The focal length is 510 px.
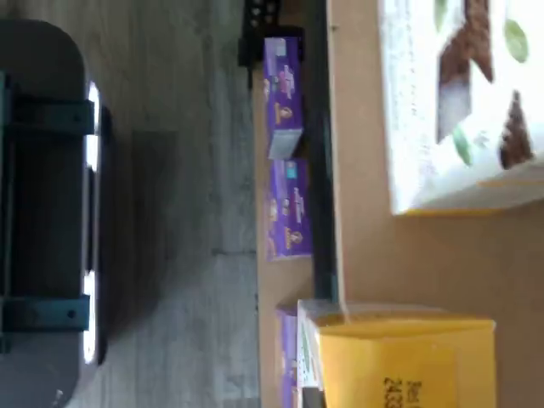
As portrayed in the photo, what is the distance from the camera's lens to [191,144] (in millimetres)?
1017

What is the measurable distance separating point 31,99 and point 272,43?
0.340 meters

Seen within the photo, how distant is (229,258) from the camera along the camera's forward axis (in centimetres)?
99.3

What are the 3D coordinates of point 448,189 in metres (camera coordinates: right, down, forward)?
(0.068, -0.009, 0.205)

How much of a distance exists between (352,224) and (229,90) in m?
0.821

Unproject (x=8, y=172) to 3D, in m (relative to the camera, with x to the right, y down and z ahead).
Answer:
(-0.316, -0.047, 0.604)

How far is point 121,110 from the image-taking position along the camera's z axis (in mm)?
1011

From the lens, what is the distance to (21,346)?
61.8 cm

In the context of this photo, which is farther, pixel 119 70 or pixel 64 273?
pixel 119 70

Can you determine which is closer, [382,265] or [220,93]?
[382,265]

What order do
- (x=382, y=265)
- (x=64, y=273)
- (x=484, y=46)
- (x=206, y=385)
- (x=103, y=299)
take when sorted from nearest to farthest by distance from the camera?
(x=484, y=46) → (x=382, y=265) → (x=64, y=273) → (x=103, y=299) → (x=206, y=385)

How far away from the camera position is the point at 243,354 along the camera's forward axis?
970mm

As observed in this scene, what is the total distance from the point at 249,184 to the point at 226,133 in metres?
0.113

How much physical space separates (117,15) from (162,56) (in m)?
0.122

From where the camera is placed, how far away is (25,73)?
0.659 m

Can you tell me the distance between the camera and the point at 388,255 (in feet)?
0.892

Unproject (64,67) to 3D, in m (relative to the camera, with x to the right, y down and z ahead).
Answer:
(-0.278, -0.188, 0.667)

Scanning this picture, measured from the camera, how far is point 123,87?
101.8 centimetres

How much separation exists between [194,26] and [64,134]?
1.671ft

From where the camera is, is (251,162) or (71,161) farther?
(251,162)

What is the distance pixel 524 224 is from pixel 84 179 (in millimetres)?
540

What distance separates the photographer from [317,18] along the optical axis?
0.321 metres

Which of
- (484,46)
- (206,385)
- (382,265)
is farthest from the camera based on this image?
(206,385)
